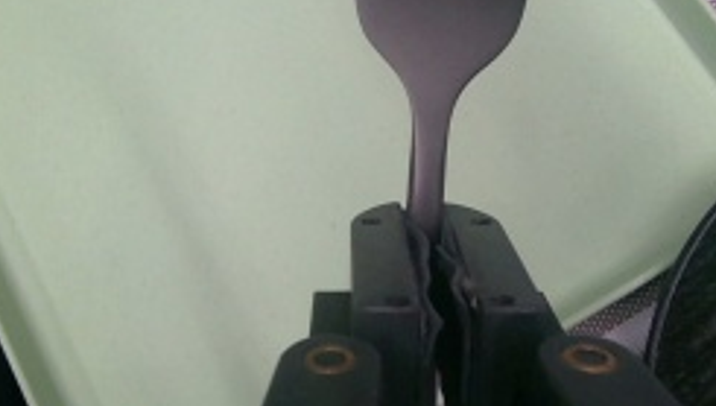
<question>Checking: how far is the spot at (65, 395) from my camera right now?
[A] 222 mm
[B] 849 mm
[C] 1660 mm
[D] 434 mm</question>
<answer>A</answer>
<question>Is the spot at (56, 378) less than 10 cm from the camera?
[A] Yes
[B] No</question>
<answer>B</answer>
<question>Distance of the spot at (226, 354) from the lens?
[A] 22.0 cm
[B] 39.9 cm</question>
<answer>A</answer>
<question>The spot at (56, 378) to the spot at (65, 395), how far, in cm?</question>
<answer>0.7 cm</answer>
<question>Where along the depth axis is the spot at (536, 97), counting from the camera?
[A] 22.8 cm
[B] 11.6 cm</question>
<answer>A</answer>
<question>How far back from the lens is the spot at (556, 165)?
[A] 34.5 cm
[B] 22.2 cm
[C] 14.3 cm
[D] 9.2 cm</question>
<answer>B</answer>
